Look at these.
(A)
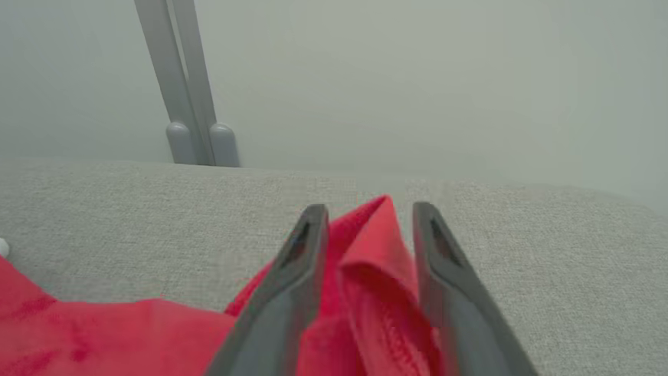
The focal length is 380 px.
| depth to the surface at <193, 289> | 241 millimetres |
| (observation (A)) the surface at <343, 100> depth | 594 millimetres |
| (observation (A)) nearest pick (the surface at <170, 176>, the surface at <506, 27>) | the surface at <170, 176> |
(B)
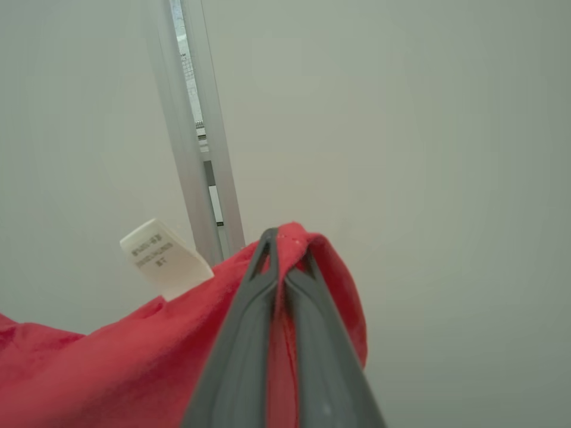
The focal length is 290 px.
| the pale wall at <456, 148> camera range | 393 millimetres |
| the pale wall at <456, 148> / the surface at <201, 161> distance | 356 millimetres |
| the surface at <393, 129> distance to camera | 398 millimetres |
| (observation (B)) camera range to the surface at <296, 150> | 419 millimetres |
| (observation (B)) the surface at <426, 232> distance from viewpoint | 421 millimetres |
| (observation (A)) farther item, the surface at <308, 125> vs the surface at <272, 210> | the surface at <308, 125> |
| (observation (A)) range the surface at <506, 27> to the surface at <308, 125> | 328 millimetres |
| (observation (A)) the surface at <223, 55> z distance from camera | 560 millimetres |
